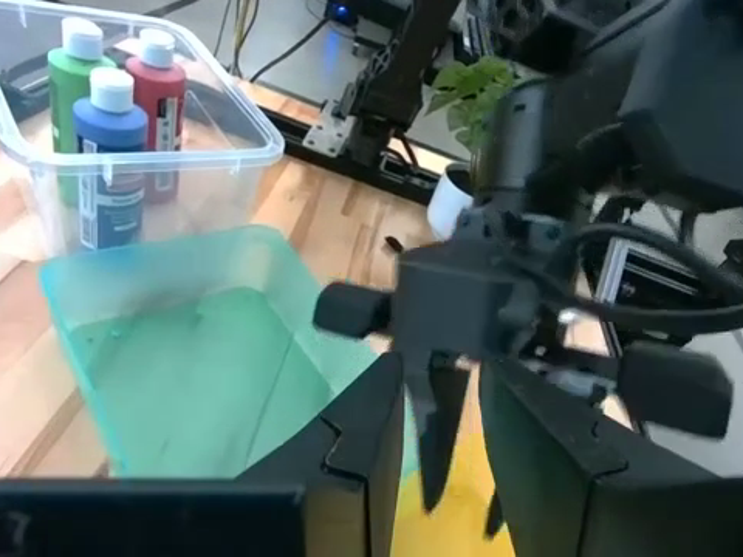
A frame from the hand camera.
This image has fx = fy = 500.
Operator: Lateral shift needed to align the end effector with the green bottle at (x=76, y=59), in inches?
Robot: From here, 10.8 in to the left.
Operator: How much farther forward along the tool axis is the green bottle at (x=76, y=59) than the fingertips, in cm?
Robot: Something like 34.4 cm.
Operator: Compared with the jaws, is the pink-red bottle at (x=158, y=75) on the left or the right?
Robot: Left, as far as I can tell.
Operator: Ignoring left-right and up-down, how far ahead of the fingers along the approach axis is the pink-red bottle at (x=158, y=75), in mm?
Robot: The pink-red bottle at (x=158, y=75): 378 mm.
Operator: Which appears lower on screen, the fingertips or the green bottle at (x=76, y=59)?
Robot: In the photo, the fingertips appear lower than the green bottle at (x=76, y=59).
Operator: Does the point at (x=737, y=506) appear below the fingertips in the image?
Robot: Yes.
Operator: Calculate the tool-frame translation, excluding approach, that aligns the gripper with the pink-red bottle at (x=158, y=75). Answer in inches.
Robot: Shift 8.8 in to the left and 3.1 in up.
